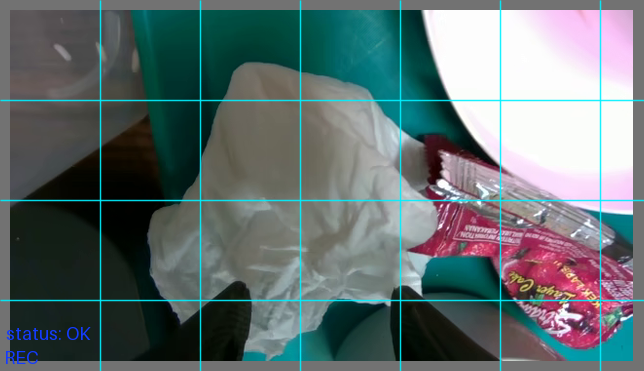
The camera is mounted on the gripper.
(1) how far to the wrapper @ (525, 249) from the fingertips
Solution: 8.1cm
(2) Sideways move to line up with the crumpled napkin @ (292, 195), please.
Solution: left by 0.7cm
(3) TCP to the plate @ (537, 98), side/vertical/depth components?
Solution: right by 7.1cm, up by 5.3cm, forward by 3.4cm
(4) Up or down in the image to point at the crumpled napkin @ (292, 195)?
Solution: up
